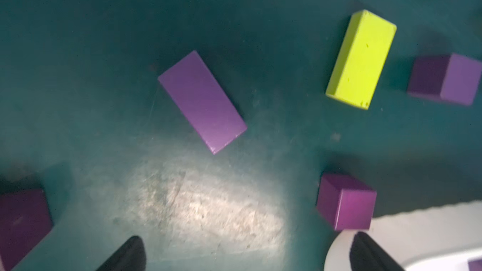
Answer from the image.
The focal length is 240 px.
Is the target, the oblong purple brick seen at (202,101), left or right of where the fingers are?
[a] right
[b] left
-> b
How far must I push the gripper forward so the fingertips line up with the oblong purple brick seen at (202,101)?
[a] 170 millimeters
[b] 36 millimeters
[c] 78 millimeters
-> c
